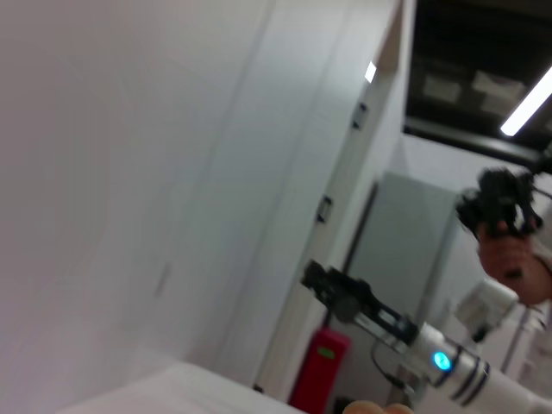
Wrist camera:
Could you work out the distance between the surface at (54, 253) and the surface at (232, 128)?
Roughly 30.3 centimetres in a straight line.
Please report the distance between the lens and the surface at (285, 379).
165.2 centimetres.
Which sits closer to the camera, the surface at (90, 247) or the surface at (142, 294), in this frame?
Pretty sure it's the surface at (90, 247).
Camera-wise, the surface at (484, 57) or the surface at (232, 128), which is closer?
The closer one is the surface at (232, 128).
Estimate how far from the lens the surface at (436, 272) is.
234.1 centimetres or so.
